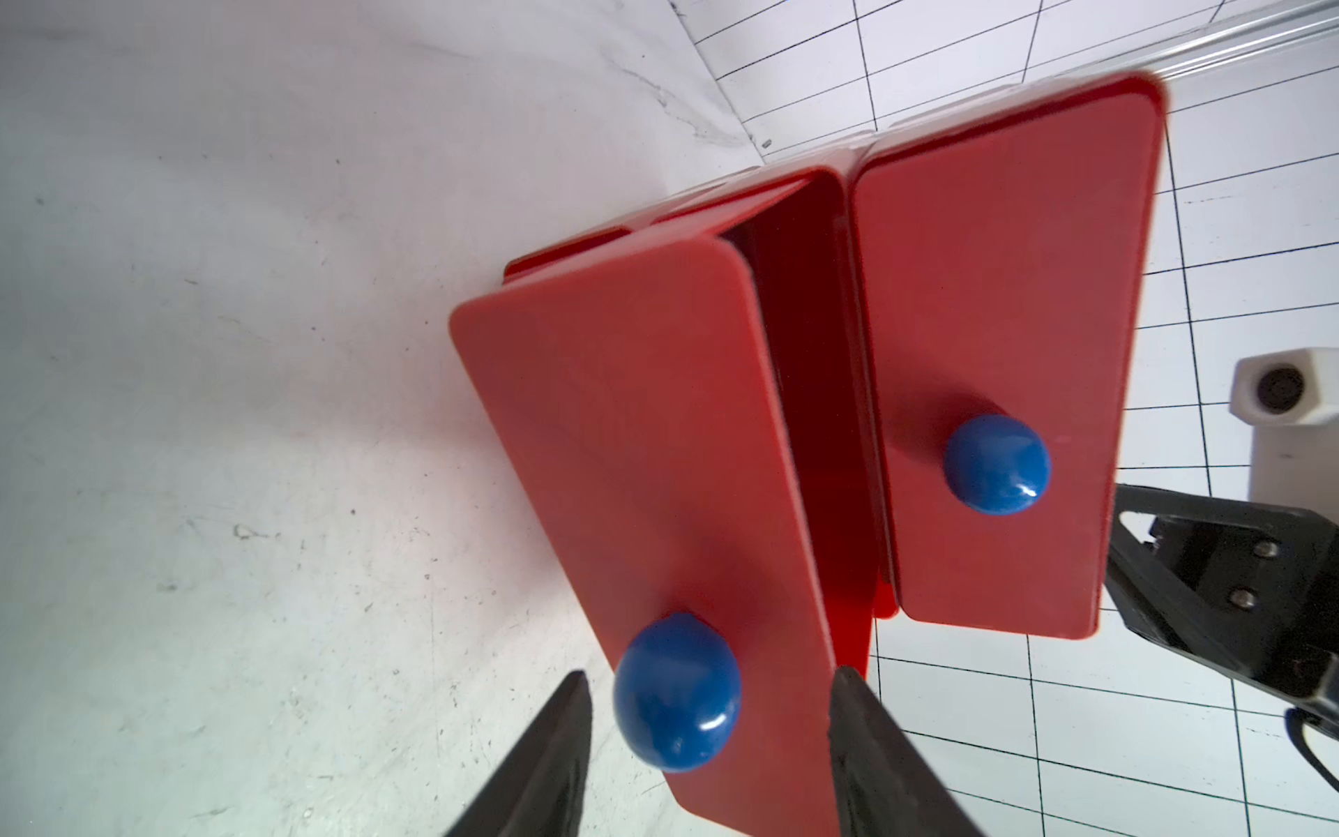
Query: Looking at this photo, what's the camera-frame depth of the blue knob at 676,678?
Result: 101 mm
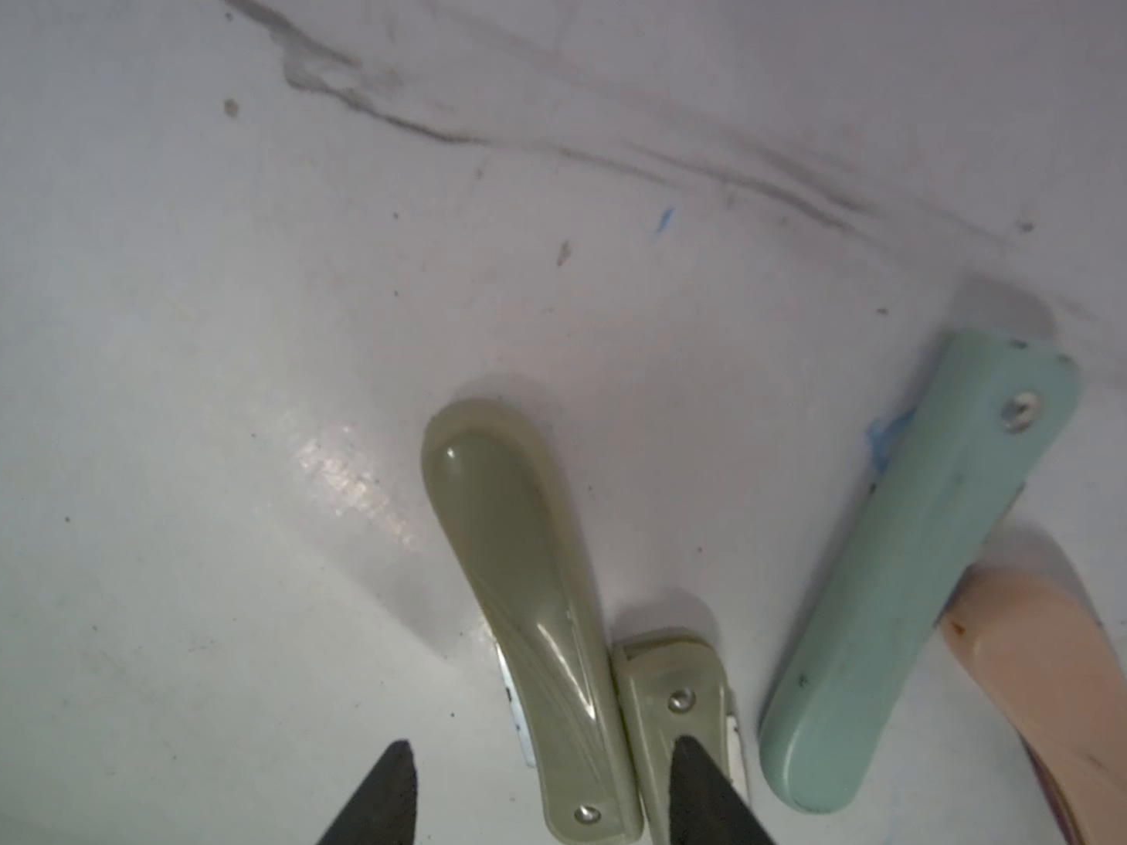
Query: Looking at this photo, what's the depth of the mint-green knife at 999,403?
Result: 86 mm
